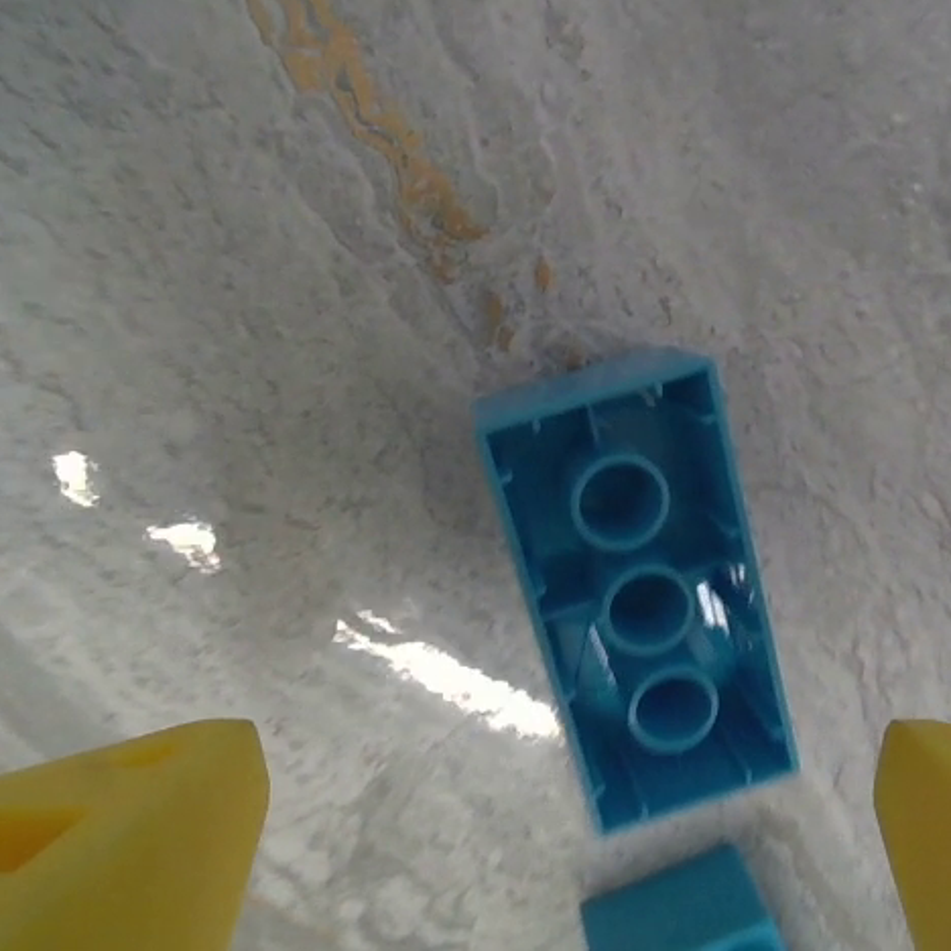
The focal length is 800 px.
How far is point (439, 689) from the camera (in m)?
0.13
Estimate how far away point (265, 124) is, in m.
0.11
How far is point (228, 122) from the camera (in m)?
0.11
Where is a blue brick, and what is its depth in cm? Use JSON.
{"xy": [700, 905], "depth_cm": 13.7}
